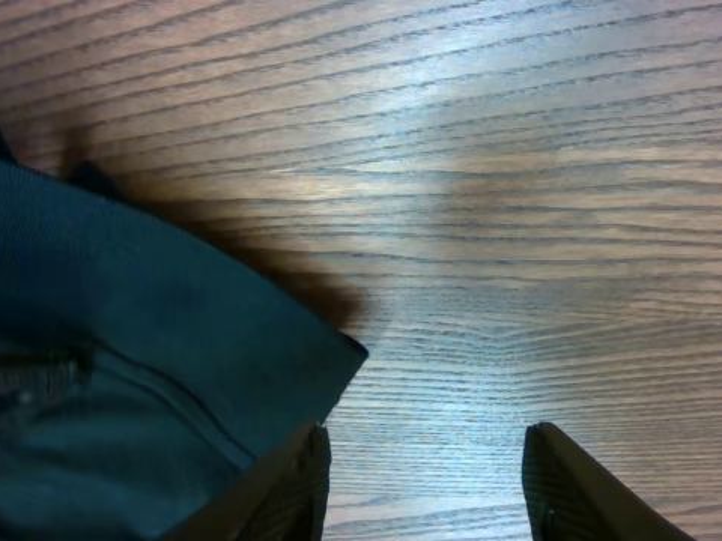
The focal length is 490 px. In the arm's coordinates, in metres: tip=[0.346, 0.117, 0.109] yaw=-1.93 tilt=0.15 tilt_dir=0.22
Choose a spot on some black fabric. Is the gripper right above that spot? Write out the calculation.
Black fabric: at (223, 367)
Spot straight below the gripper: (449, 269)
Gap right in the picture ≈ -0.096 m
Gap up in the picture ≈ -0.041 m
Picture right, in the arm's axes = (cos(yaw), sin(yaw)) = (cos(-1.93), sin(-1.93)) = (-0.352, -0.936)
Picture up, in the arm's axes = (-sin(yaw), cos(yaw)) = (0.936, -0.352)
Move = gap right * picture right + gap up * picture up = -0.096 * (-0.352, -0.936) + (-0.041) * (0.936, -0.352) = (-0.005, 0.104) m
Goal = tip + move = (0.346, 0.117) + (-0.005, 0.104) = (0.341, 0.221) m
Length of the move = sqrt((-0.005)^2 + 0.104^2) = 0.104 m
Lined up (within 0.02 m)? 0.104 >= 0.02, so no
